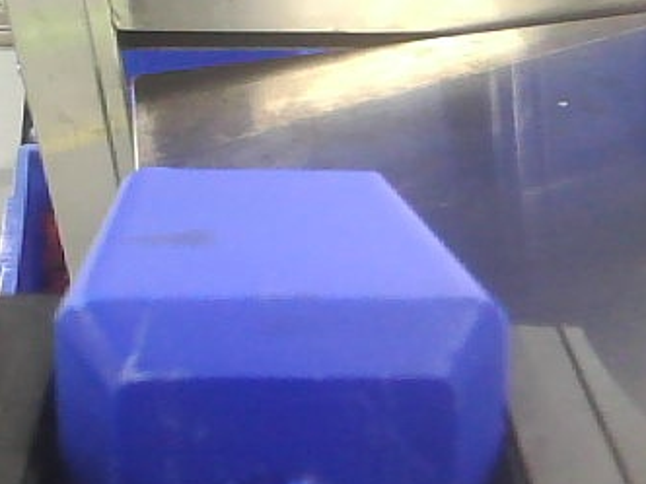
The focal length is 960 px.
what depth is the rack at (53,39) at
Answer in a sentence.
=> The rack at (53,39) is at a depth of 58 centimeters.
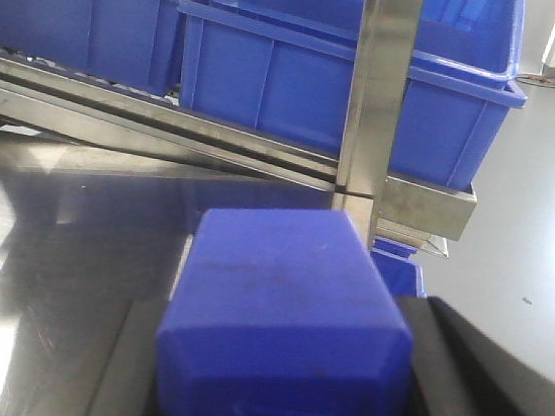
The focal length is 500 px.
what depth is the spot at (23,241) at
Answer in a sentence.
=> The spot at (23,241) is at a depth of 50 centimeters.
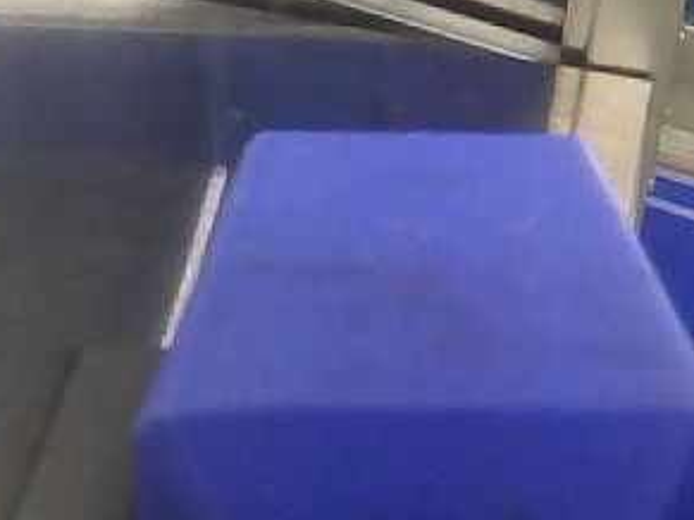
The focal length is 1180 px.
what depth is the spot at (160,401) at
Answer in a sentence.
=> The spot at (160,401) is at a depth of 8 centimeters.
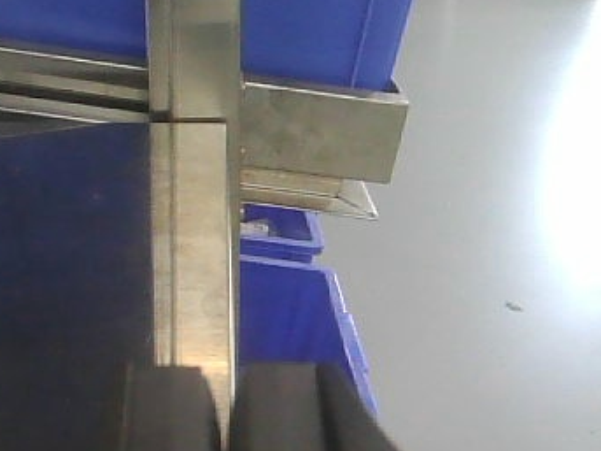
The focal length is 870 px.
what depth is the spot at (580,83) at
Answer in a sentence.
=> The spot at (580,83) is at a depth of 298 centimeters.
